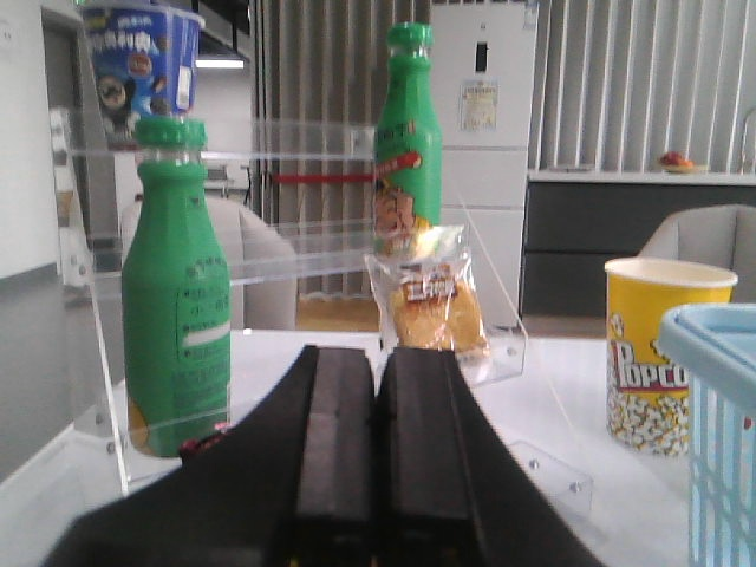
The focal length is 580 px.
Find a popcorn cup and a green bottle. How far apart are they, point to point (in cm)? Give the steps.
Popcorn cup: at (143, 44), depth ~ 44.6 cm
Green bottle: at (174, 278), depth ~ 34.9 cm
Gap in the image plane ~ 18.4 cm
Depth gap = 44.6 - 34.9 = 9.7 cm
Straight-line distance = sqrt(gap in the image plane**2 + depth gap**2) = sqrt(18.4**2 + 9.7**2) = 20.8 cm
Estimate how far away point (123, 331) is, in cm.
37.0
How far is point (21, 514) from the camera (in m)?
0.464
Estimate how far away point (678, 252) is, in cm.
163.0
